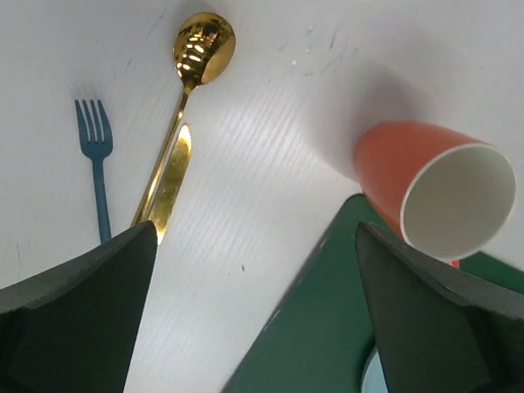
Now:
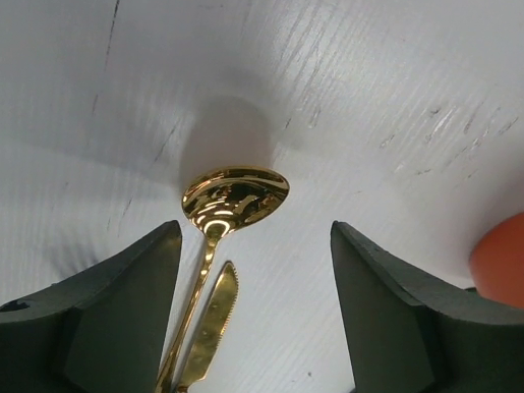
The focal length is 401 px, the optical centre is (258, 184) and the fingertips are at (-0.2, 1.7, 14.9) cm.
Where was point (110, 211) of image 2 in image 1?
[118, 67]
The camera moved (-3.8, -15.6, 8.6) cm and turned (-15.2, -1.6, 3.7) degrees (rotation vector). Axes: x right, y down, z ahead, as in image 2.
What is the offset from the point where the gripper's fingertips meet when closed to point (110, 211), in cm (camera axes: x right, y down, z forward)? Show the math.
Same point in image 1: (118, 67)
Lens distortion: small
Without the rotation = (118, 67) rotated by (15.2, 1.6, -3.7) degrees = (103, -49)
Disparity in y = -49 - 211 = -260 px
Pixels from centre = -49 - 184 = -233 px
Depth = (focal length · move down - pixels from centre · move ahead) / disparity = (401 · (-15.6) - (-233) · 8.6) / (-260) = (-6255.6 - (-2003.8)) / (-260) = -4251.8 / (-260) = 16.4 cm
Right of the camera = (x - centre x) · depth / focal length = (110 - 258) · 16.4 / 401 = -6.1 cm
Down from the camera = (y - centre y) · depth / focal length = (211 - 184) · 16.4 / 401 = 1.1 cm
Offset = (right, down, depth) - fingertips = (-6.1, 1.1, 16.4) - (-0.2, 1.7, 14.9) = (-5.9, -0.6, 1.5) cm
Would closing now pinch that exact spot? no
